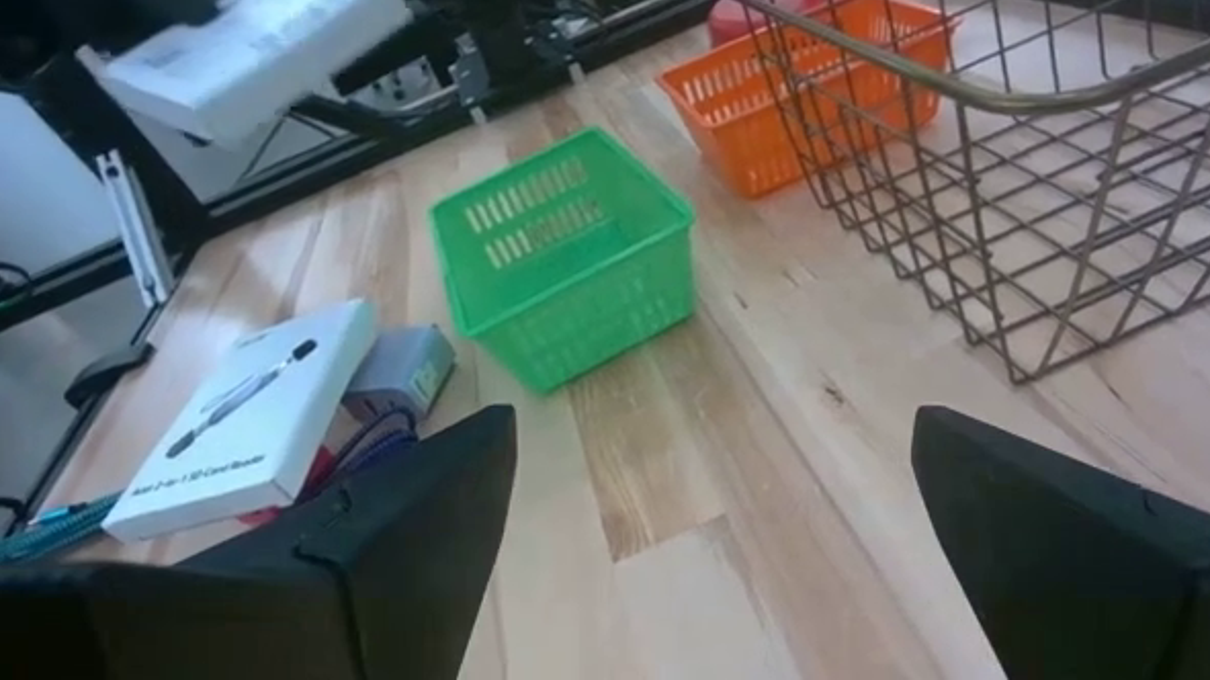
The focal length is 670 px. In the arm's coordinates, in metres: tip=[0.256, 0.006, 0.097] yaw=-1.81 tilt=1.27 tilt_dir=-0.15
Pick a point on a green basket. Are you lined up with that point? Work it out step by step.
Green basket: pixel (562, 236)
Going straight down, the gripper lands: below the image
Offset right in the image: about -0.105 m
Offset up in the image: about 0.279 m
Image right, in the arm's axes = (cos(yaw), sin(yaw)) = (cos(-1.81), sin(-1.81)) = (-0.237, -0.972)
Image up, in the arm's axes = (-sin(yaw), cos(yaw)) = (0.972, -0.237)
Move = offset right * image right + offset up * image up = -0.105 * (-0.237, -0.972) + 0.279 * (0.972, -0.237) = (0.296, 0.036) m
Goal = tip + move = (0.256, 0.006) + (0.296, 0.036) = (0.552, 0.042) m
Length of the move = sqrt(0.296^2 + 0.036^2) = 0.298 m
Lined up (within 0.02 m)? 0.298 >= 0.02, so no
